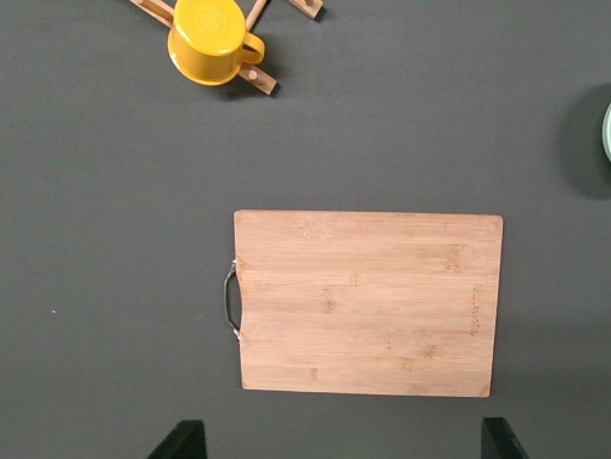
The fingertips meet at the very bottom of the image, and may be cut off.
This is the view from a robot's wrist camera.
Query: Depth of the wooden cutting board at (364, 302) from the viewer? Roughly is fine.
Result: Approximately 60 centimetres.
